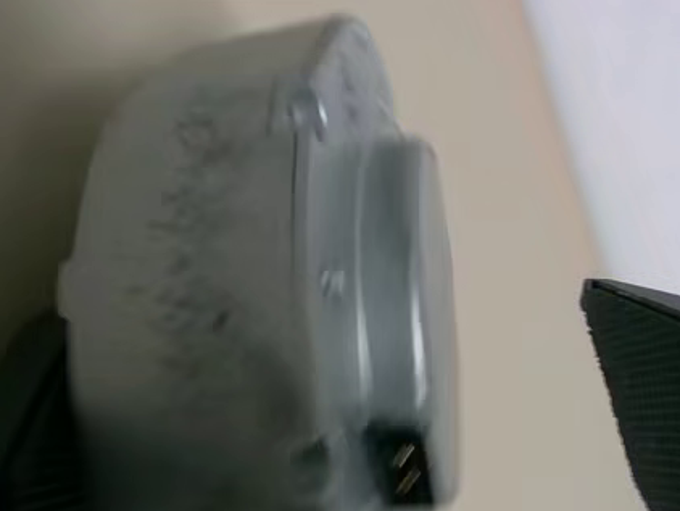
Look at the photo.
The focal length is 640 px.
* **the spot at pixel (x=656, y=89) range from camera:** 41.7 cm
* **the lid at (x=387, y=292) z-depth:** 7.1 cm
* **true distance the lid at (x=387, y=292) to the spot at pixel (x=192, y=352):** 2.2 cm
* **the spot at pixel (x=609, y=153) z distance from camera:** 46.8 cm
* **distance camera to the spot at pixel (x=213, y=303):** 6.5 cm
